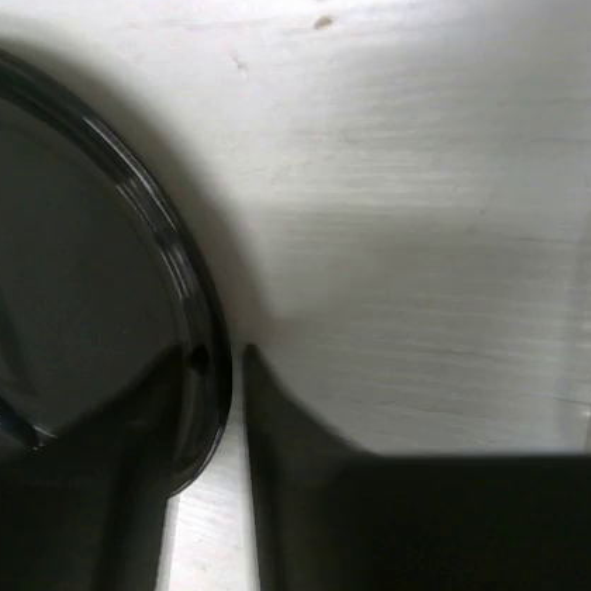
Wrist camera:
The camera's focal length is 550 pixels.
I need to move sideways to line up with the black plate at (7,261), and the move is 6.2cm left.
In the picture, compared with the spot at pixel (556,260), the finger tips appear lower.
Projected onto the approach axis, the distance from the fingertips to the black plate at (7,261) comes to 2.8cm.
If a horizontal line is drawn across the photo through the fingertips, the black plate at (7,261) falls above it.
